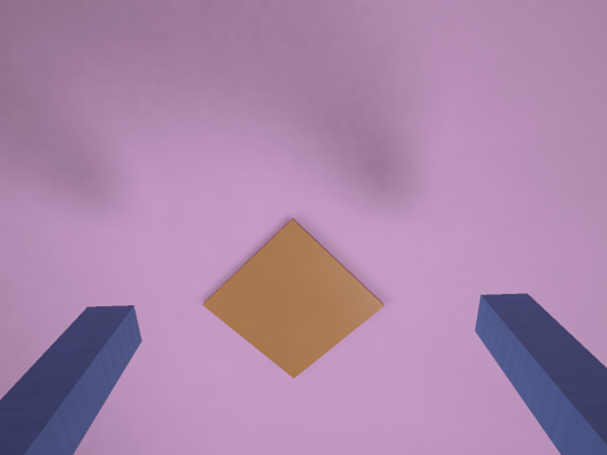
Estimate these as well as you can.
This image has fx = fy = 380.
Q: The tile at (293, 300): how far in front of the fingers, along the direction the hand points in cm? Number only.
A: 5.3
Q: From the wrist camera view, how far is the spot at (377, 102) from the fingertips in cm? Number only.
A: 8.6
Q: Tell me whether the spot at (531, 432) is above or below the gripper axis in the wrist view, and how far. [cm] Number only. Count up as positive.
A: -10.9
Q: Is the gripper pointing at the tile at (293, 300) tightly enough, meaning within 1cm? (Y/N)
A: N
